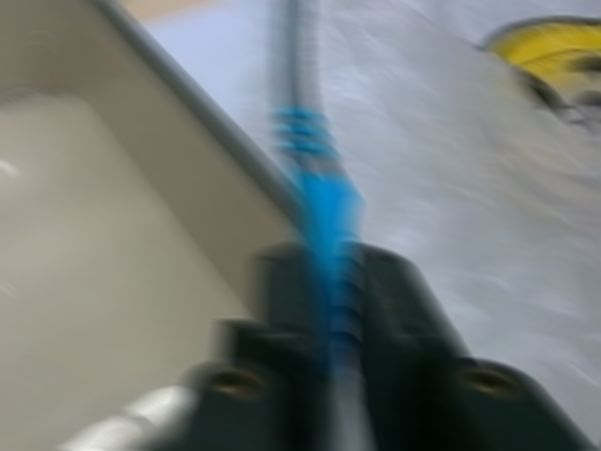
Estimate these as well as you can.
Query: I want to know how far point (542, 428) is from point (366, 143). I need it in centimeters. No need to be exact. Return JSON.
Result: {"estimate_cm": 29}
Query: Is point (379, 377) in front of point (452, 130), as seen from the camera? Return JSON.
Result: {"estimate": true}
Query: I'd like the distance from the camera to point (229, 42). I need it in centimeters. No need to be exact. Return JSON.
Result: {"estimate_cm": 39}
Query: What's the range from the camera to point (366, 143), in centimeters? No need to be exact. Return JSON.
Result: {"estimate_cm": 34}
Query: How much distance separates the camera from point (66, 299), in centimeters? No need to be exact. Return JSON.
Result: {"estimate_cm": 25}
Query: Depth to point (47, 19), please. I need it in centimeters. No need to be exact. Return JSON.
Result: {"estimate_cm": 30}
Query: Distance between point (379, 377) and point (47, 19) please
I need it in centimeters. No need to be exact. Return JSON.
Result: {"estimate_cm": 30}
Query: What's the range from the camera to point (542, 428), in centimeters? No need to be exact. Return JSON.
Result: {"estimate_cm": 6}
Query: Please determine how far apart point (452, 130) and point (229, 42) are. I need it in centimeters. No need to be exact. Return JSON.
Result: {"estimate_cm": 16}
